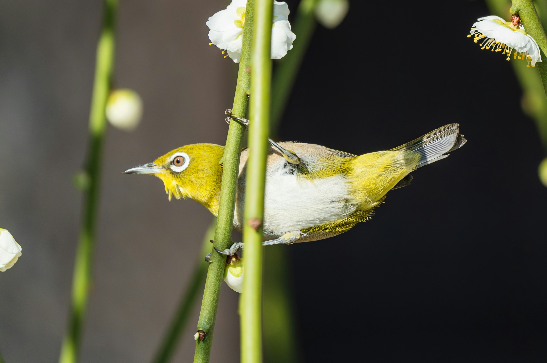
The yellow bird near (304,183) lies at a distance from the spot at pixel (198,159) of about 35mm.
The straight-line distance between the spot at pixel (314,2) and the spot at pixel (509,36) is 119mm.
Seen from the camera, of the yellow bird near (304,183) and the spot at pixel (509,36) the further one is the yellow bird near (304,183).
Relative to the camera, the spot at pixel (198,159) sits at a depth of 231mm.
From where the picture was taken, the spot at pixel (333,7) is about 300mm away.
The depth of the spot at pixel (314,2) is 291mm.
